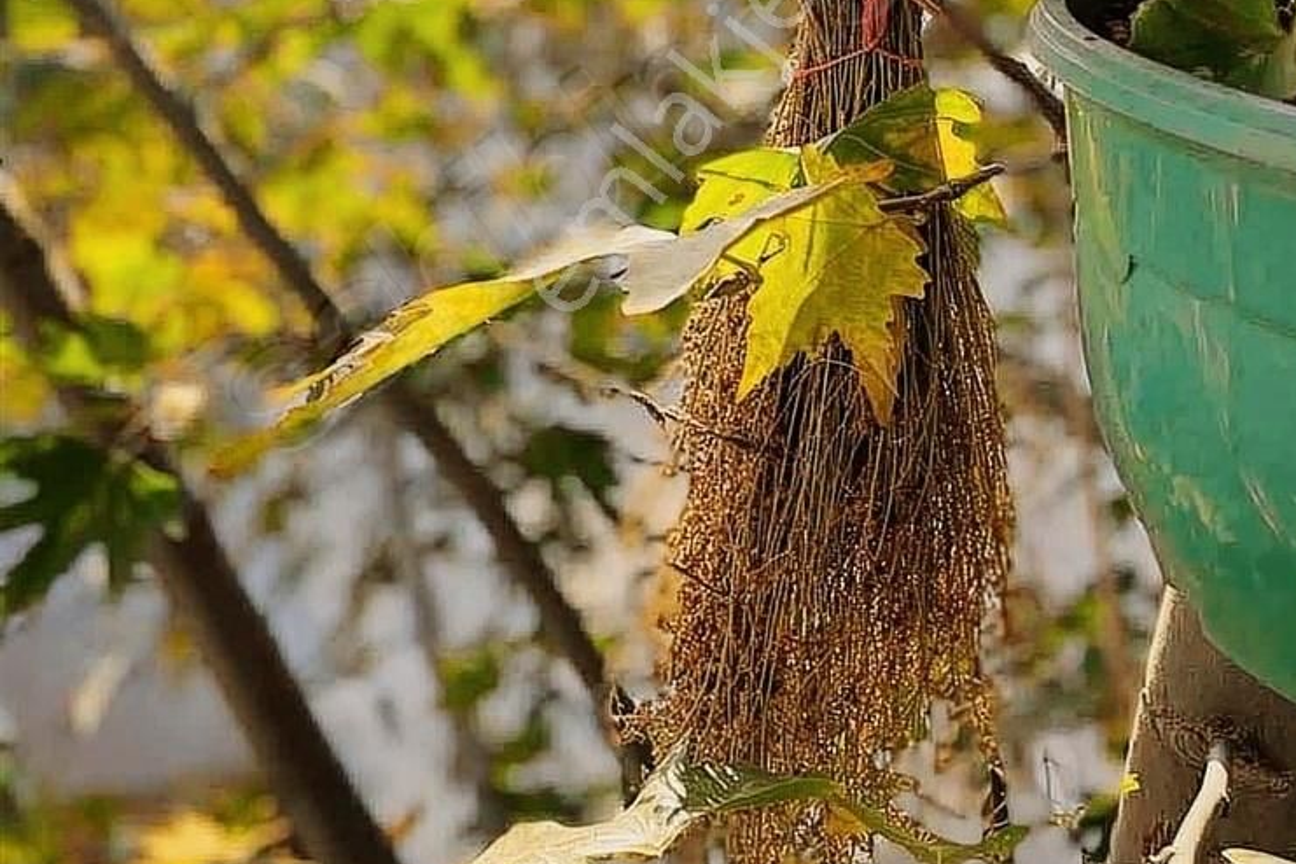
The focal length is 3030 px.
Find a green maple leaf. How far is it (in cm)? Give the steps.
Pixel: (831, 284)
Edges: (836, 165), (875, 417)
Size in the image = sqrt((875 - 836)**2 + (417 - 165)**2) = 255 px
Actual size ~ 5.8 cm
Distance from the camera = focal length * actual size / size in the image = 3030 * 5.8 / 255 = 68.9 cm
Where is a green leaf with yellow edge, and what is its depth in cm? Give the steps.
Pixel: (502, 294)
Edges: (210, 462), (842, 177)
Size in the image = sqrt((842 - 210)**2 + (462 - 177)**2) = 693 px
Actual size ~ 15.4 cm
Distance from the camera = focal length * actual size / size in the image = 3030 * 15.4 / 693 = 67.3 cm
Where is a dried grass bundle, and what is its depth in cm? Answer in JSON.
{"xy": [812, 462], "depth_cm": 74.0}
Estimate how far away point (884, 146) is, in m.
0.698
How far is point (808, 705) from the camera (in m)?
0.743
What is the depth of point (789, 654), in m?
0.740
